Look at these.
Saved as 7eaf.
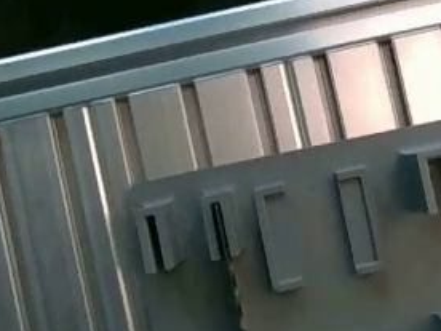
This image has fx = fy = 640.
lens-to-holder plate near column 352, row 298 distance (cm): 36.0
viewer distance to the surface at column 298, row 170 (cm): 36.2
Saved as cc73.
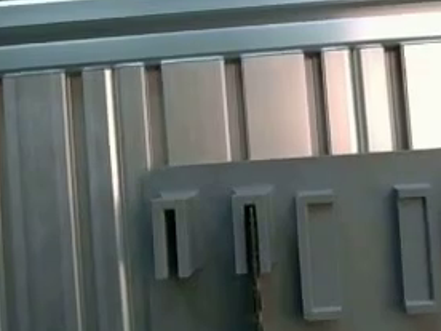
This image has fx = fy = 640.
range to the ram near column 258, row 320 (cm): 29.9
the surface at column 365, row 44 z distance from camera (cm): 30.6
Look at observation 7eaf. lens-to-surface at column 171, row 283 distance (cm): 37.3
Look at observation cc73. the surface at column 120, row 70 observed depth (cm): 31.9
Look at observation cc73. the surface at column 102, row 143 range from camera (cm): 32.0
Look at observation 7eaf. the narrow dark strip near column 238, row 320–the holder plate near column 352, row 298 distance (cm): 6.5
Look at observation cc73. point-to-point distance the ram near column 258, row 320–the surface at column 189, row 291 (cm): 3.6
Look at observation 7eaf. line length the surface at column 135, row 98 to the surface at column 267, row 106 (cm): 7.8
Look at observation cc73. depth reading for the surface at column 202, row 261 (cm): 30.9
